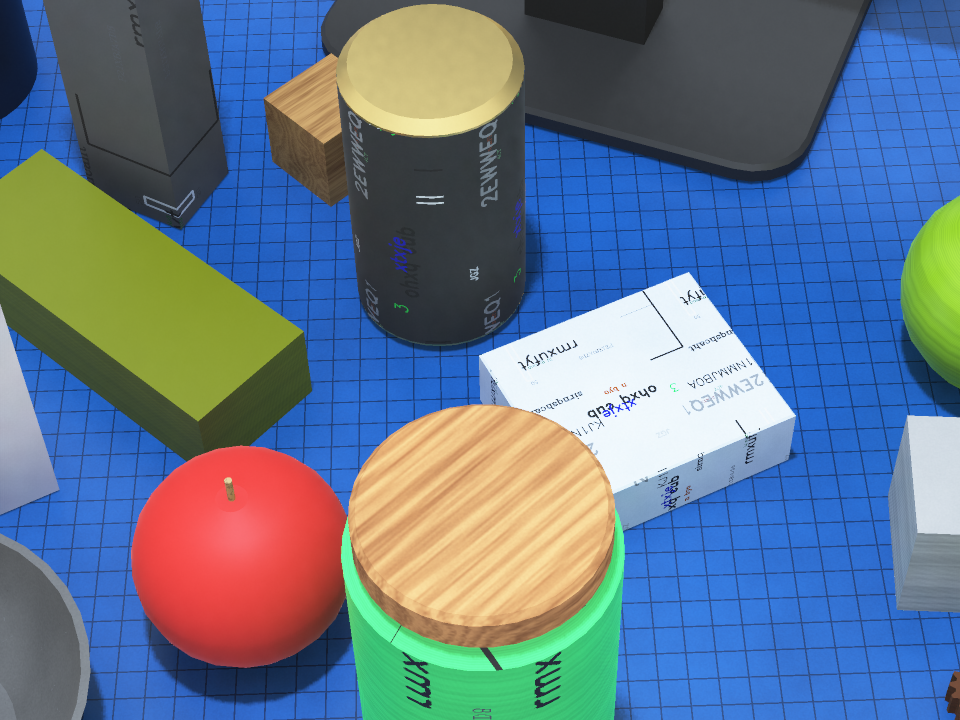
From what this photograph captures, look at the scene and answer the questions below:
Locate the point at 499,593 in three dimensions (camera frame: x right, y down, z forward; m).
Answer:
(0.005, 0.062, 0.539)

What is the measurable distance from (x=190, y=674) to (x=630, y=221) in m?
0.262

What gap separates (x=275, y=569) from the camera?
65.0cm

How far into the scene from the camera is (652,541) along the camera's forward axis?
2.379ft

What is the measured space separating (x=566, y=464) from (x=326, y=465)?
20.1 centimetres

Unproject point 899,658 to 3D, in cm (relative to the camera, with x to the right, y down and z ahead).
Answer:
(14.4, 10.2, 69.3)

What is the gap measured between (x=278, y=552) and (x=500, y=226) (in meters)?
0.159

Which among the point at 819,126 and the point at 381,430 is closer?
the point at 381,430

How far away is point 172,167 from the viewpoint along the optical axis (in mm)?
796

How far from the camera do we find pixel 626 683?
689mm

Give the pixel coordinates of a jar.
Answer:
(484,571)

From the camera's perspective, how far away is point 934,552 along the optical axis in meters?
0.676

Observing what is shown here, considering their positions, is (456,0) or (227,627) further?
(456,0)

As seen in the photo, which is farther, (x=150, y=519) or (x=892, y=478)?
(x=892, y=478)

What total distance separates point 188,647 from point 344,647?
0.198 ft

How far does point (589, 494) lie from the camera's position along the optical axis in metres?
0.558

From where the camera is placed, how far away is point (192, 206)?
0.823 metres

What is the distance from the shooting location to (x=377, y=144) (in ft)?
2.294

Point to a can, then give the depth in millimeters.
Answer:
[435,171], 702 millimeters
